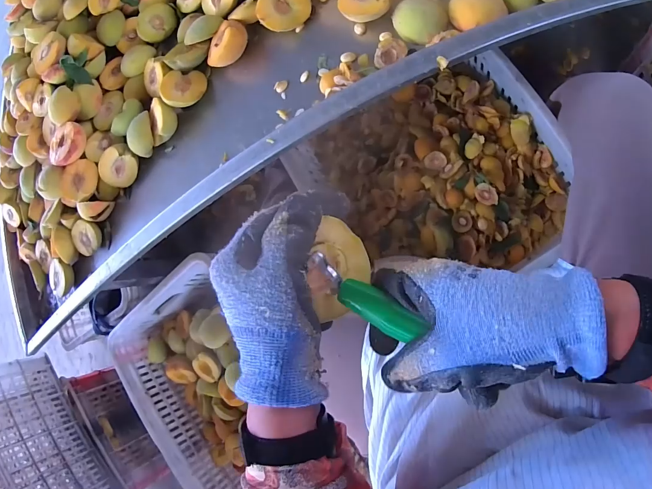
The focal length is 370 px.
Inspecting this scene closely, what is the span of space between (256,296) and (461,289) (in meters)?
0.107

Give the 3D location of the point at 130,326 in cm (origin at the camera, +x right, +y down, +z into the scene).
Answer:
(-40.7, 15.7, 67.4)

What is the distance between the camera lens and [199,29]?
1.316 feet

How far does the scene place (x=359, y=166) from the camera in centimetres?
61.4

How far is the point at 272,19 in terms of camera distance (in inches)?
14.88

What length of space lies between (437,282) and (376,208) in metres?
0.390

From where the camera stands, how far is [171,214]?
1.286 ft

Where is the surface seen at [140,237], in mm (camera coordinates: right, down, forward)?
(-227, -13, 411)

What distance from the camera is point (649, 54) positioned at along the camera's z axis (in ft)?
1.329

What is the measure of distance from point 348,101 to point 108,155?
0.348 m

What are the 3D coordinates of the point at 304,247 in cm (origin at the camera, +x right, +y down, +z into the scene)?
(-1.2, 0.2, 20.6)

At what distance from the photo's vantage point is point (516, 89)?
0.441 metres

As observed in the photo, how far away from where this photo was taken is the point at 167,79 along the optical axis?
0.416 m

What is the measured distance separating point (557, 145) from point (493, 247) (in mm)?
176

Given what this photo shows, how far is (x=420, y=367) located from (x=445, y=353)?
18 mm

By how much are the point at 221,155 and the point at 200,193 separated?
0.077 m

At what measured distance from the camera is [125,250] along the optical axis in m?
0.419

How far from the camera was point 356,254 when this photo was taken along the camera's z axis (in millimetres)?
235
